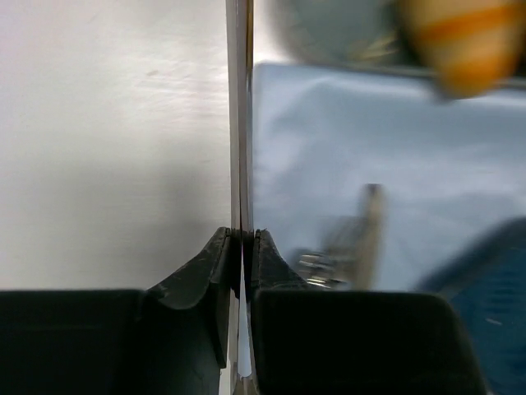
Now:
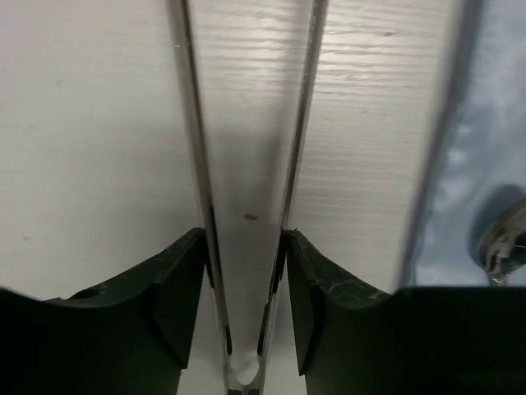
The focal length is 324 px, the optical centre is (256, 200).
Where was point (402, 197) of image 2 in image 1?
hidden
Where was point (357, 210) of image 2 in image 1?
hidden
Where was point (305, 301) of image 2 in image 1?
on the gripper
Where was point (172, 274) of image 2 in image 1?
on the gripper
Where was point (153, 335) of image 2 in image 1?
on the gripper
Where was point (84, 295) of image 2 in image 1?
on the gripper
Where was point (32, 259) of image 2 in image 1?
out of view
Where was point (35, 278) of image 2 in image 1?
out of view
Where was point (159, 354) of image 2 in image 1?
on the gripper
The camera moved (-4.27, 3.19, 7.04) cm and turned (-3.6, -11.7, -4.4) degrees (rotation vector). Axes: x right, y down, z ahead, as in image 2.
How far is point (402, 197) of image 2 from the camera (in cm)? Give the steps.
In image 1: hidden, so can't triangulate
Depth ≈ 15.3 cm
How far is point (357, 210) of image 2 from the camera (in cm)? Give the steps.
In image 1: hidden, so can't triangulate
Depth ≈ 15.6 cm
